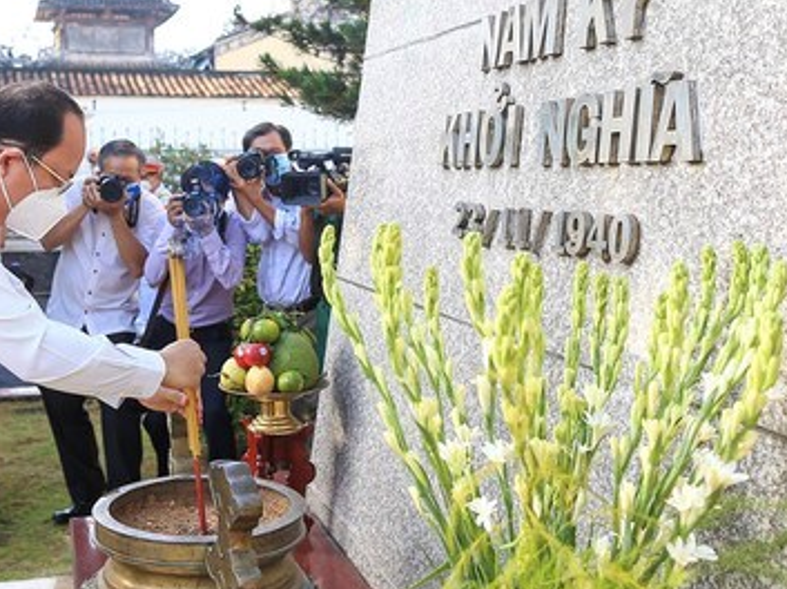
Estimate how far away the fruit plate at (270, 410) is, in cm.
365.6
